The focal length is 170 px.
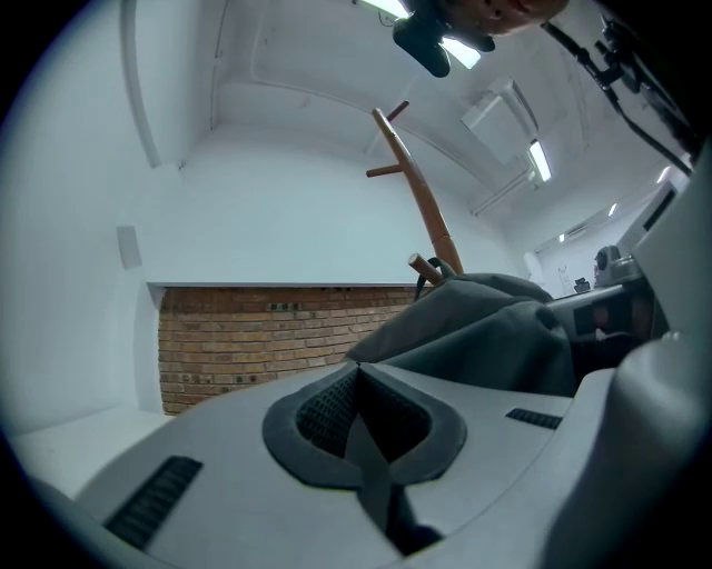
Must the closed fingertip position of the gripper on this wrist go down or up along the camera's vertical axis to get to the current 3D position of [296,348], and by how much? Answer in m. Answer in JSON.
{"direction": "down", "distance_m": 0.344}

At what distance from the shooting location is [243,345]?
2.671 ft

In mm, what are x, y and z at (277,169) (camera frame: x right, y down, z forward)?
(-638, -917, 1142)

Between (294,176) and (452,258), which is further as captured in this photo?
(294,176)

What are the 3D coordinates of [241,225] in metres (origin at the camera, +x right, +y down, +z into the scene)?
(-0.720, -0.361, 0.911)

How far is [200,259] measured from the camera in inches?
29.60

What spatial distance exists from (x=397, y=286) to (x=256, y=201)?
4.013ft

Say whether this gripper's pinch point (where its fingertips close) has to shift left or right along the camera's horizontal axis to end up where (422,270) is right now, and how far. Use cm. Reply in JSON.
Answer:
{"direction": "right", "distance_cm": 7.0}

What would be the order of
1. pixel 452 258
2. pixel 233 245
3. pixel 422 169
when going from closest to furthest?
pixel 452 258
pixel 233 245
pixel 422 169

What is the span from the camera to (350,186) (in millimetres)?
1418

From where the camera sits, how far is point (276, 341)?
0.900m

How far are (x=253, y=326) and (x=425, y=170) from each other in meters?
2.729

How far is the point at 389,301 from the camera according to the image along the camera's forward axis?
1.326 meters

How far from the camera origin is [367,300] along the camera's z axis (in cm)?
124.5

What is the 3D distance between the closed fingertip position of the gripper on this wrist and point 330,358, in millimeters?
1001

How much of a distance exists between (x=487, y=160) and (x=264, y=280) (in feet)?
11.333

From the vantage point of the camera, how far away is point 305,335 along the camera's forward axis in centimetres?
98.2

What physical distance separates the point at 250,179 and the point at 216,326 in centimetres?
104.8

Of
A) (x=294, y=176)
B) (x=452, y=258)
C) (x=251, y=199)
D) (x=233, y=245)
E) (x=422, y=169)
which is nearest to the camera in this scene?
(x=452, y=258)

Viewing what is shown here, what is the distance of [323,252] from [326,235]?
0.148 m

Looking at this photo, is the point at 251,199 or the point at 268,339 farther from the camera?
the point at 251,199

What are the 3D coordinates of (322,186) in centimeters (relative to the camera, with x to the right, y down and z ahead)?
(-28.5, -80.2, 127.5)

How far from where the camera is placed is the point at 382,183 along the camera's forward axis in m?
1.633

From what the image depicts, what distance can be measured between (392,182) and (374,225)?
77.1cm

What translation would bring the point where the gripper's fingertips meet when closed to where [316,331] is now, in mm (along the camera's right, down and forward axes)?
(-258, 260, 908)

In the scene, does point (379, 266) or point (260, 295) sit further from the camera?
point (379, 266)

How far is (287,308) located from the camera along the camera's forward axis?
989 millimetres
